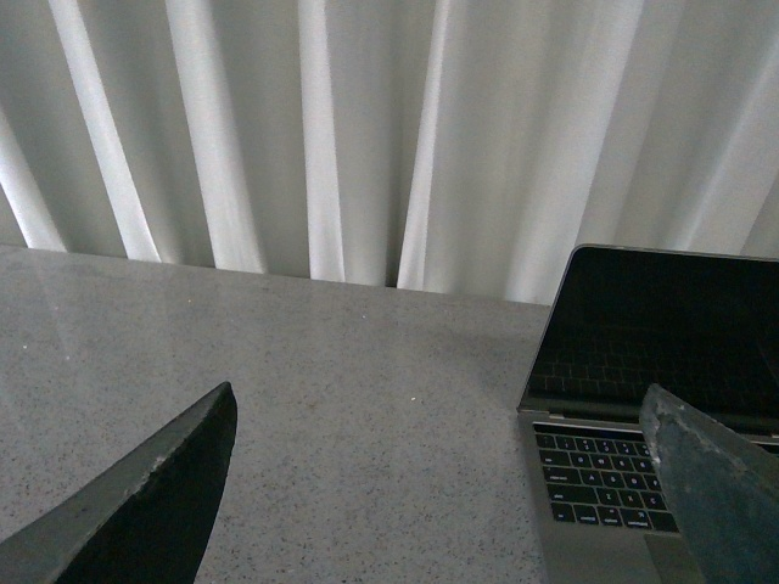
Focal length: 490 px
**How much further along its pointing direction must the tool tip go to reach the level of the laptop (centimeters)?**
21.1cm

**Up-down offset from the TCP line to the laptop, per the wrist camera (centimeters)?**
down by 28.1cm

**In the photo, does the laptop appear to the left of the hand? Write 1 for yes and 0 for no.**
0

